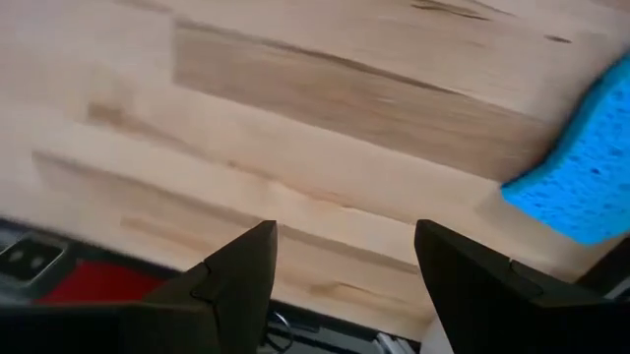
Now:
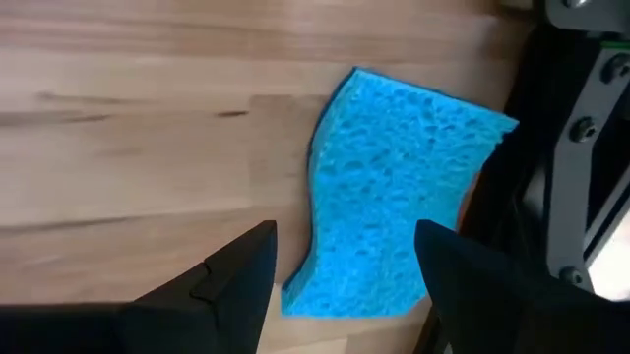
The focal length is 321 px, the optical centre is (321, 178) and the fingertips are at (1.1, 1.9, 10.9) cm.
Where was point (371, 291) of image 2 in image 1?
[579, 209]
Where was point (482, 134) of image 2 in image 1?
out of view
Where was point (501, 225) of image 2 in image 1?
out of view
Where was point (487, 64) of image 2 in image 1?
out of view
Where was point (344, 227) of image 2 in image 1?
[595, 144]
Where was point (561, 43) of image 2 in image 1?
out of view
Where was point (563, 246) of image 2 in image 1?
out of view
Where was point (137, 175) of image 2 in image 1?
[475, 63]
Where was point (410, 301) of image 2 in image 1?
[602, 234]
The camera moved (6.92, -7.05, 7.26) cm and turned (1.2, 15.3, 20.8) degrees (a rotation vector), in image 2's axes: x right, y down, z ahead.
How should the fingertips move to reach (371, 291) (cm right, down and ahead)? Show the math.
Match in image 1: (579, 209)
Lens distortion: small
Without the rotation = (579, 209) rotated by (-1.2, -15.3, -20.8) degrees = (458, 145)
Parallax in y = 145 − 291 = -146 px
Pixels from centre = 145 − 178 = -33 px
Depth = (focal length × move down − pixels from centre × move ahead) / parallax = (321 × (-7.05) − (-33) × 7.26) / (-146) = (-2263.05 − (-239.58)) / (-146) = -2023.47 / (-146) = 13.9 cm
Right of the camera = (x − centre x) × depth / focal length = (371 − 321) × 13.9 / 321 = 2.2 cm
Down from the camera = (y − centre y) × depth / focal length = (291 − 178) × 13.9 / 321 = 4.9 cm
From the fingertips = (right, down, depth) − fingertips = (2.2, 4.9, 13.9) − (1.1, 1.9, 10.9) = (1.1, 3.0, 3.0) cm
Would the fingertips close on that exact spot? no
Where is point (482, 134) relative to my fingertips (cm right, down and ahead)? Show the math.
Match in image 1: out of view, so can't triangulate
Depth ≈ 11.6 cm
Right of the camera = (x − centre x) × depth / focal length = (482 − 321) × 11.6 / 321 = 5.8 cm
Down from the camera = (y − centre y) × depth / focal length = (134 − 178) × 11.6 / 321 = -1.6 cm
From the fingertips = (right, down, depth) − fingertips = (5.8, -1.6, 11.6) − (1.1, 1.9, 10.9) = (4.7, -3.5, 0.7) cm
Would the fingertips close on that exact spot? no
